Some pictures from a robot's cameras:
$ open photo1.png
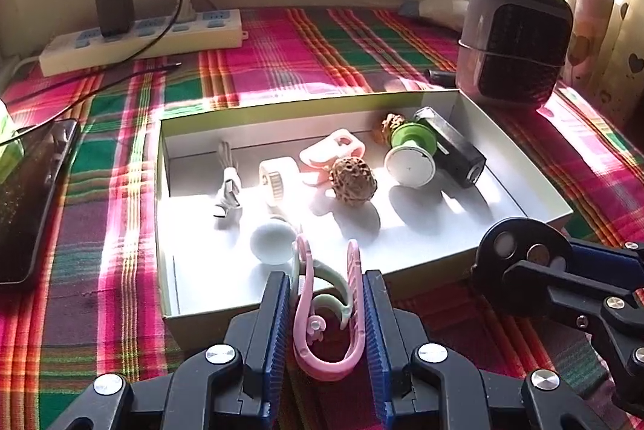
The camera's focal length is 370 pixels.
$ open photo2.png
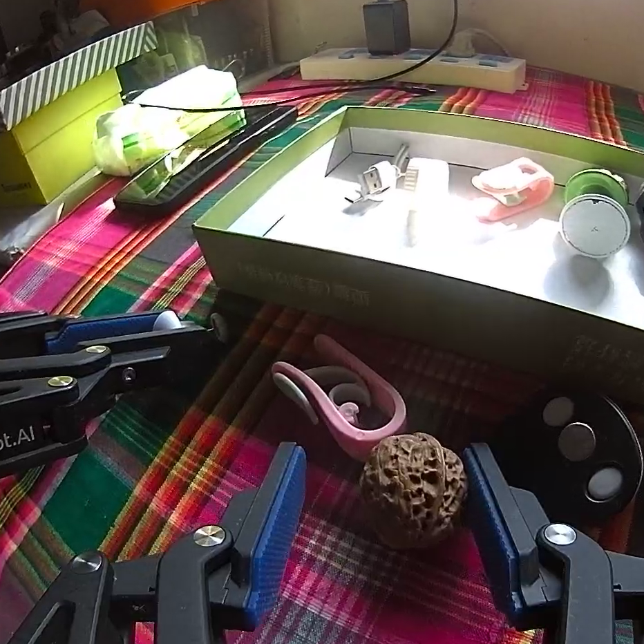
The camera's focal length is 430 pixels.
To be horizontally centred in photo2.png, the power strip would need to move left.
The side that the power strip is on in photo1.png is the left.
